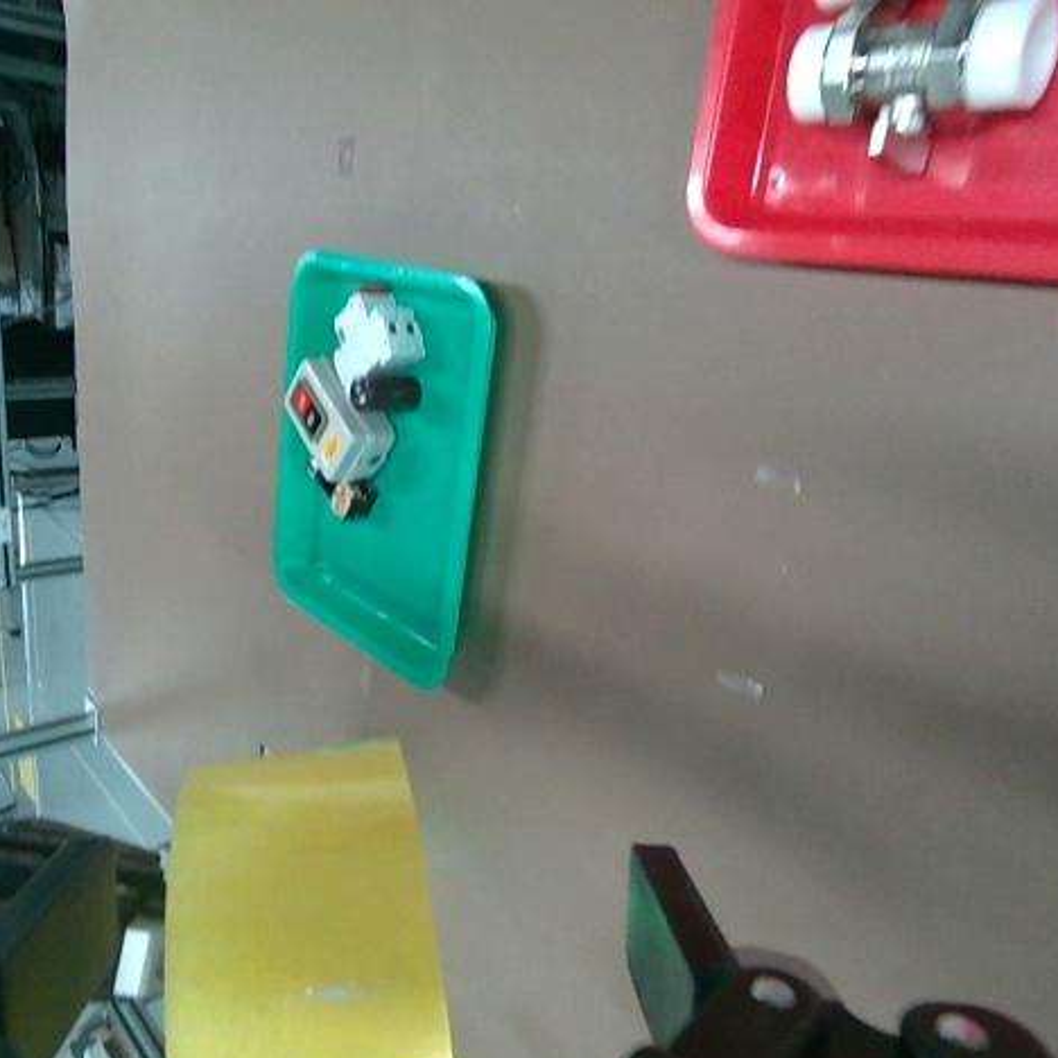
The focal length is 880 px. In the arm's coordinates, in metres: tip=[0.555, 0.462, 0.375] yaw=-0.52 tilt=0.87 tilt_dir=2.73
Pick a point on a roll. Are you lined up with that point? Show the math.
Roll: at (304, 916)
Going straight down, the gripper lands at: (421, 845)
Offset right in the picture ≈ -0.010 m
Offset up in the picture ≈ -0.011 m
Picture right, in the arm's axes = (cos(yaw), sin(yaw)) = (cos(-0.52), sin(-0.52)) = (0.868, -0.497)
Picture up, in the arm's axes = (-sin(yaw), cos(yaw)) = (0.497, 0.868)
Move = offset right * picture right + offset up * picture up = -0.010 * (0.868, -0.497) + (-0.011) * (0.497, 0.868) = (-0.014, -0.005) m
Target = tip + move = (0.555, 0.462) + (-0.014, -0.005) = (0.541, 0.457) m
Distance to move = sqrt((-0.014)^2 + (-0.005)^2) = 0.015 m
Lined up (within 0.02 m)? 0.015 < 0.02, so yes
